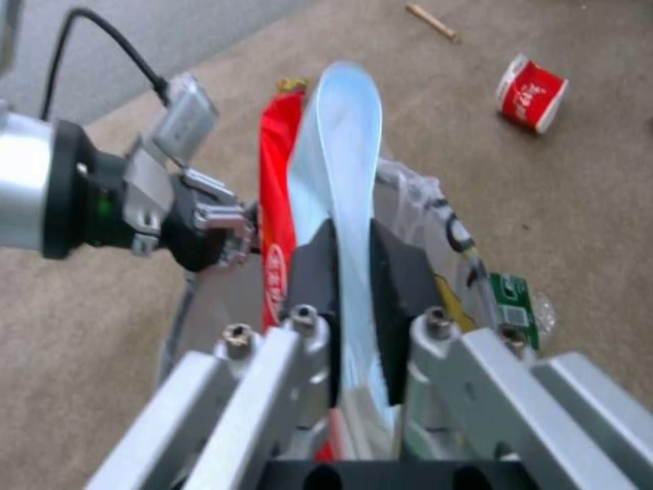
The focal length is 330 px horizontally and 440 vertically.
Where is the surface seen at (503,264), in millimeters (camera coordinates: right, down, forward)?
(291, 27, 540)

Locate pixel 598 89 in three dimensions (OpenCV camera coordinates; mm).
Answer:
(594, -251, 709)

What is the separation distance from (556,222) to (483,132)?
0.737 ft

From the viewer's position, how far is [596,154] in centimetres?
61.7

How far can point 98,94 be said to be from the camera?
3.930 ft

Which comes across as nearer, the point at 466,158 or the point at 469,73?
the point at 466,158

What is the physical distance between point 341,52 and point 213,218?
0.874 metres

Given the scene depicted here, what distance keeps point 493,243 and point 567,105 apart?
0.353 m

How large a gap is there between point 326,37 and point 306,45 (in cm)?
7.1

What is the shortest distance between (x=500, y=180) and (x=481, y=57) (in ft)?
1.207

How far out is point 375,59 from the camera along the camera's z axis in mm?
965

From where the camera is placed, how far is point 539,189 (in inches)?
23.75

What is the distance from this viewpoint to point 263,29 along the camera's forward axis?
124.2cm

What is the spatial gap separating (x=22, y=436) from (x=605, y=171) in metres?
1.069

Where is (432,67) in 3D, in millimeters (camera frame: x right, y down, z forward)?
(286, -354, 884)

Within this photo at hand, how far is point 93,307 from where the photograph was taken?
0.661 m

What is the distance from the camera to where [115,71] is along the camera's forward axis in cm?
120.6

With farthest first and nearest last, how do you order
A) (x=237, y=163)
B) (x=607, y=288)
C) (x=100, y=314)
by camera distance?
(x=237, y=163), (x=100, y=314), (x=607, y=288)

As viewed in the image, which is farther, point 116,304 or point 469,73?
point 469,73

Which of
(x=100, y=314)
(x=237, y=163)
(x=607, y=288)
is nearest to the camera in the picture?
(x=607, y=288)

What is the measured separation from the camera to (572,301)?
19.02 inches

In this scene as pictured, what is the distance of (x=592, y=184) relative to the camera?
0.584 metres

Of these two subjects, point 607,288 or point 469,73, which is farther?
point 469,73
